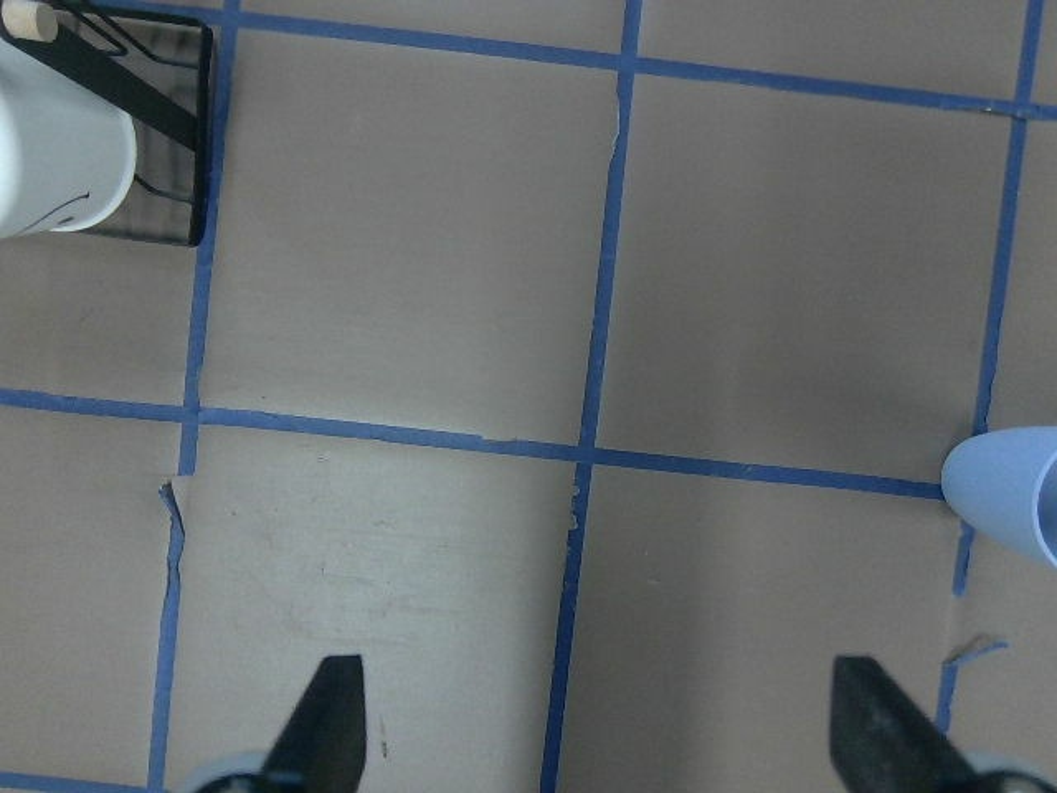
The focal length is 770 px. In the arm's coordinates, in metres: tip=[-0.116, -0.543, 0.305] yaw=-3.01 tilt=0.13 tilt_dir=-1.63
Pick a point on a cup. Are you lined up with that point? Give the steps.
Cup: at (1000, 479)
Spot straight below the gripper: (545, 502)
Gap right in the image ≈ 0.237 m
Gap up in the image ≈ 0.016 m
Image right, in the arm's axes = (cos(yaw), sin(yaw)) = (cos(-3.01), sin(-3.01)) = (-0.991, -0.131)
Image up, in the arm's axes = (-sin(yaw), cos(yaw)) = (0.131, -0.991)
Move = gap right × image right + gap up × image up = 0.237 × (-0.991, -0.131) + 0.016 × (0.131, -0.991) = (-0.233, -0.047) m
New position = tip + move = (-0.116, -0.543) + (-0.233, -0.047) = (-0.349, -0.590) m
Length of the move = √((-0.233)² + (-0.047)²) = 0.238 m
Lined up (within 0.02 m)? 0.238 ≥ 0.02, so no
